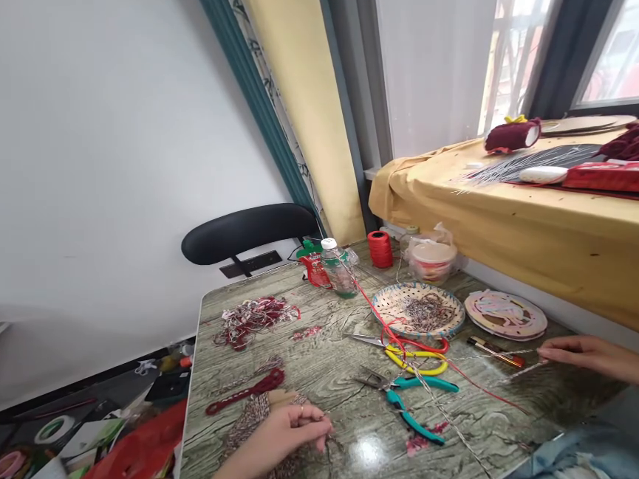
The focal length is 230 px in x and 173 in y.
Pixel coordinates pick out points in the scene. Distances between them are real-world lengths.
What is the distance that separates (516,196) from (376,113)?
1.347 ft

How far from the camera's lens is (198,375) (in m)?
0.492

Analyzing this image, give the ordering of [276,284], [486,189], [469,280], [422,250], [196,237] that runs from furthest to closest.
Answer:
[196,237]
[276,284]
[469,280]
[422,250]
[486,189]

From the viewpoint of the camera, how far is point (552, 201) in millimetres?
285

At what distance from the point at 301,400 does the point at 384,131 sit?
0.741 m

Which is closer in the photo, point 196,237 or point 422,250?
point 422,250

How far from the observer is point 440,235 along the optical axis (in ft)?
1.545

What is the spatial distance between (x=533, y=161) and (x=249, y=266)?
1.049 m

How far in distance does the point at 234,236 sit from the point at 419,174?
625mm

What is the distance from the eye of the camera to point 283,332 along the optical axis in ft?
1.768

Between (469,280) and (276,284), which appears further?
(276,284)

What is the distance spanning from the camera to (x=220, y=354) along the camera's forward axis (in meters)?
0.525

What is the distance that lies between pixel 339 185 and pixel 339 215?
0.122 m

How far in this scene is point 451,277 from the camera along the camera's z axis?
1.835 ft

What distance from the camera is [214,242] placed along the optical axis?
80.6 cm

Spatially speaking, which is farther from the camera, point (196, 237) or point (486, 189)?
point (196, 237)

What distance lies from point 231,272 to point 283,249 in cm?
26.7

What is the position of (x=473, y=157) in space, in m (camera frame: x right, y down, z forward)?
(0.376, -0.267, 0.548)

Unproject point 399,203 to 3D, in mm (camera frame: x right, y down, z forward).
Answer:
(212, -127, 603)

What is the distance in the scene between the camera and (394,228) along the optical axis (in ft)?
2.694

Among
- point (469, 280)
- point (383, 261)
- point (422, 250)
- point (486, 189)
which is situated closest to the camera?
point (486, 189)

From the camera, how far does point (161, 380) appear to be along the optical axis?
1114mm

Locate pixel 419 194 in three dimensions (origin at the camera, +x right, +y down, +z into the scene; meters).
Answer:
(0.214, -0.126, 0.486)
